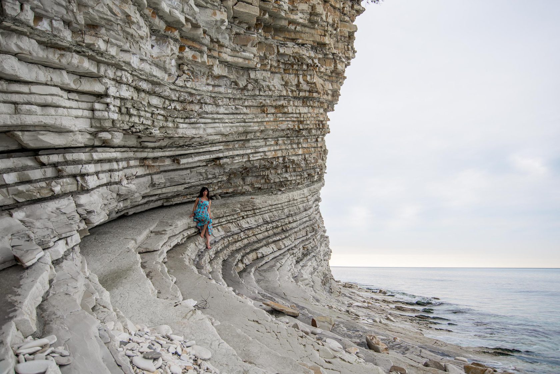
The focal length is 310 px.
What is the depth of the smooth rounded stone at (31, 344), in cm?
229.1
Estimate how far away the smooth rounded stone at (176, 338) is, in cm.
335.0
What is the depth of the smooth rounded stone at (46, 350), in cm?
229.9
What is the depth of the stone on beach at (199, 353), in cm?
320.5
